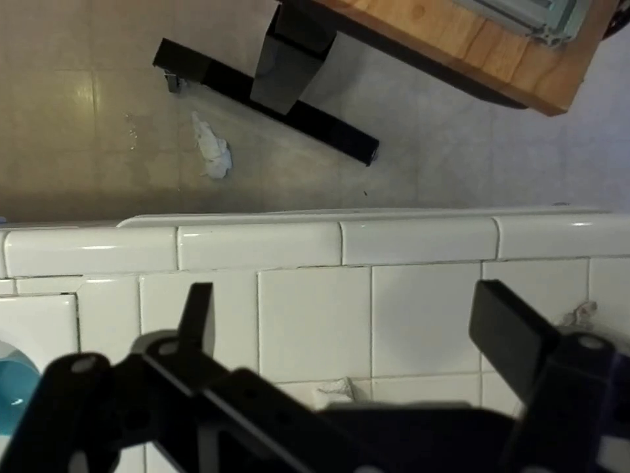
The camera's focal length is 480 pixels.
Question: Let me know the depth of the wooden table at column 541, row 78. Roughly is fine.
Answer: It's roughly 543 mm from the lens.

